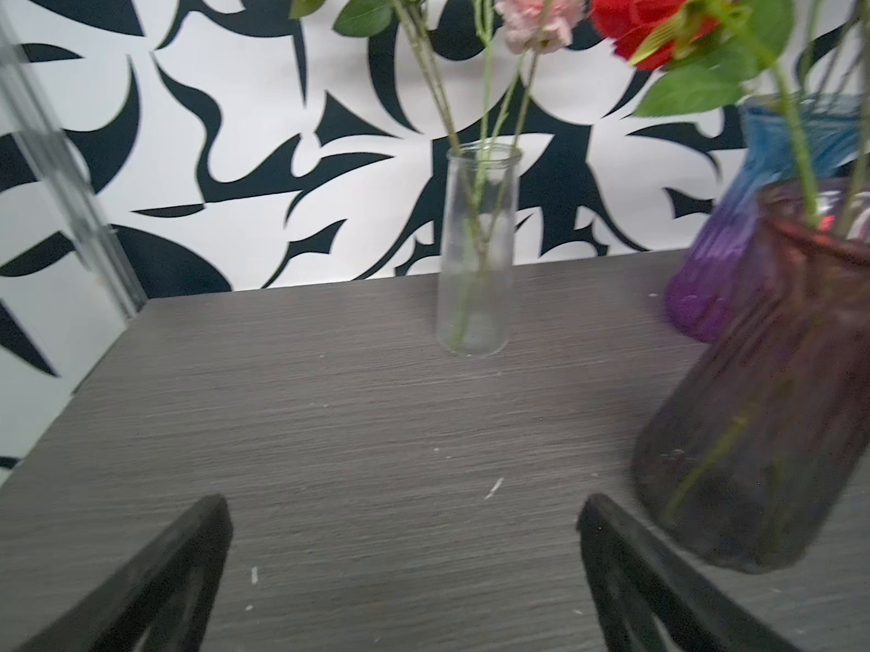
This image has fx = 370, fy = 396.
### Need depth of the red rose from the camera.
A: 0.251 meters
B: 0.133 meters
A: 0.251 meters

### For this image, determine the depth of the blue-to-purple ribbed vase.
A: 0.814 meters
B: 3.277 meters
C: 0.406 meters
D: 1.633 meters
C: 0.406 meters

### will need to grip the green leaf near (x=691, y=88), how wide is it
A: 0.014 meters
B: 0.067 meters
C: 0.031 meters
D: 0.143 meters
C: 0.031 meters

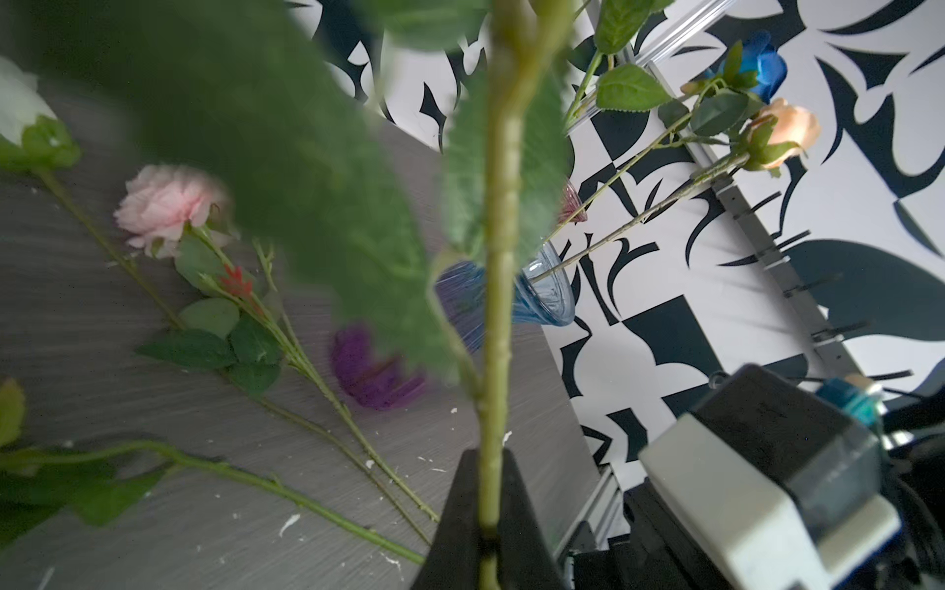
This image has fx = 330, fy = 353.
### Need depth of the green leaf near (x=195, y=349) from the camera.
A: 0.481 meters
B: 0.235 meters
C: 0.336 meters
B: 0.235 meters

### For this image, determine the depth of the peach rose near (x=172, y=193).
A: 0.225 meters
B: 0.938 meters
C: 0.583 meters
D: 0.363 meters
A: 0.225 meters

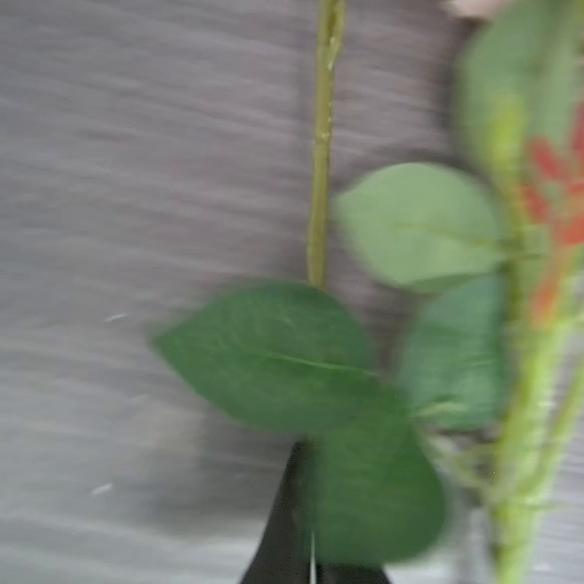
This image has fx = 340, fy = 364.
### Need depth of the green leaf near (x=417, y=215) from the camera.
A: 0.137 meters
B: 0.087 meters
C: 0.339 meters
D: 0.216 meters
B: 0.087 meters

